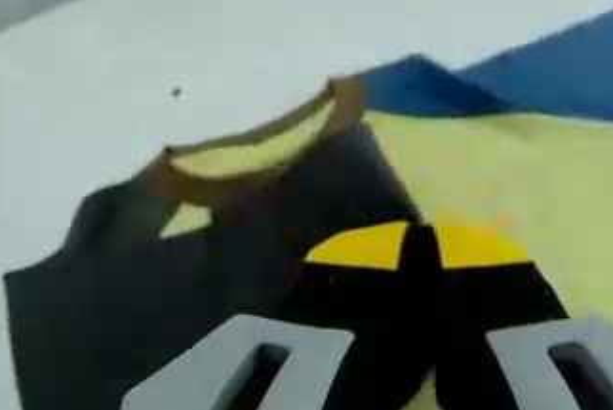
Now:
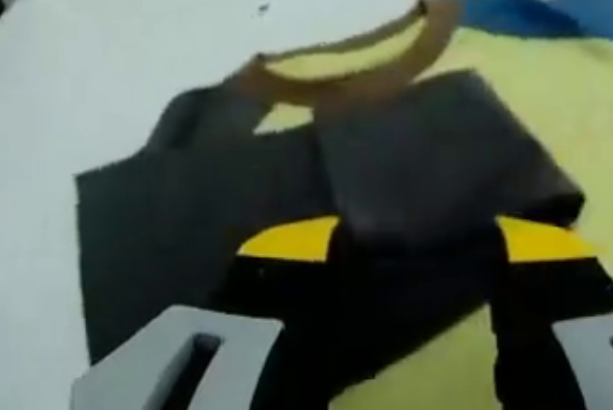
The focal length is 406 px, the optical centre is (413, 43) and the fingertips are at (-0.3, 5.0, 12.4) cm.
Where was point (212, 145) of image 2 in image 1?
[121, 248]
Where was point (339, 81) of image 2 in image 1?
[242, 178]
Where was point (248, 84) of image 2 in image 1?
[156, 182]
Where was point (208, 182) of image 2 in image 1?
[118, 289]
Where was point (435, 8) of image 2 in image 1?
[343, 91]
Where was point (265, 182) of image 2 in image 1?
[170, 291]
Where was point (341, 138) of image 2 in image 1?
[241, 241]
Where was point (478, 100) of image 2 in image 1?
[385, 191]
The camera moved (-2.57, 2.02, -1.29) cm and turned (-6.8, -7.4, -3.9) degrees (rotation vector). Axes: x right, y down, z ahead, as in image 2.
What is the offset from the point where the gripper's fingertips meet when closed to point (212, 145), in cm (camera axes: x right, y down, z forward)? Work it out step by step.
Match in image 1: (121, 248)
Lens distortion: too large to triangulate
Depth by eye ≈ 17.7 cm
Right of the camera ≈ -9.9 cm
Down from the camera ≈ 5.0 cm
From the fingertips = (right, down, depth) − fingertips = (-9.9, 5.0, 17.7) − (-0.3, 5.0, 12.4) = (-9.6, 0.0, 5.3) cm
Between the fingers? no
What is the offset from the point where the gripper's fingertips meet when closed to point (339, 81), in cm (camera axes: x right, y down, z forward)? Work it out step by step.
Match in image 1: (242, 178)
Lens distortion: too large to triangulate
Depth by eye ≈ 21.6 cm
Right of the camera = (x − centre x) × depth / focal length = (339 − 413) × 21.6 / 406 = -3.9 cm
Down from the camera = (y − centre y) × depth / focal length = (81 − 43) × 21.6 / 406 = 2.0 cm
From the fingertips = (right, down, depth) − fingertips = (-3.9, 2.0, 21.6) − (-0.3, 5.0, 12.4) = (-3.6, -3.0, 9.2) cm
Between the fingers? no
